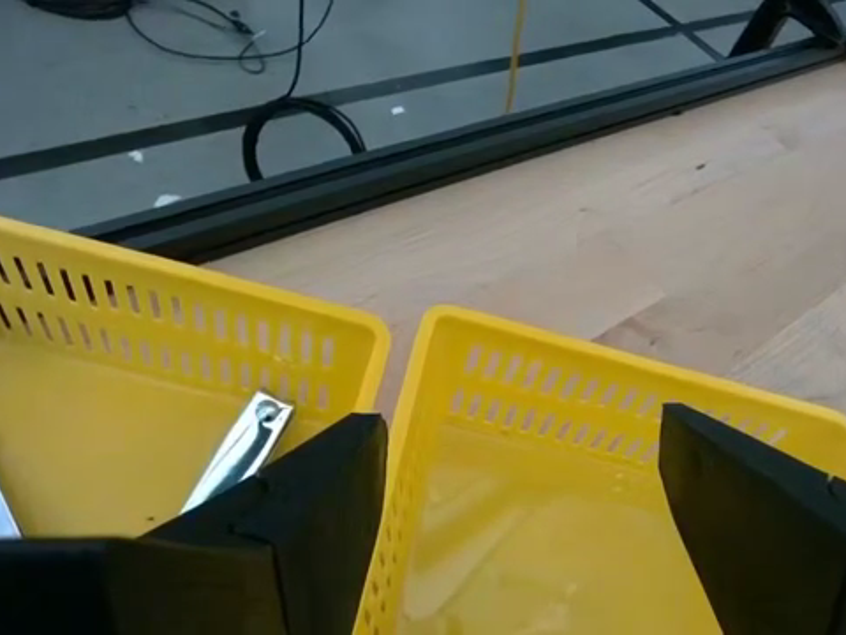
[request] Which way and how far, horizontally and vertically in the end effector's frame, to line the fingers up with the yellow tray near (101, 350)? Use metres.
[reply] The alignment correction needed for the yellow tray near (101, 350) in the end effector's frame is 0.139 m to the left and 0.021 m down.
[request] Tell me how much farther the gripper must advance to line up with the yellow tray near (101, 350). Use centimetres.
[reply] I'd say 8.6 cm.
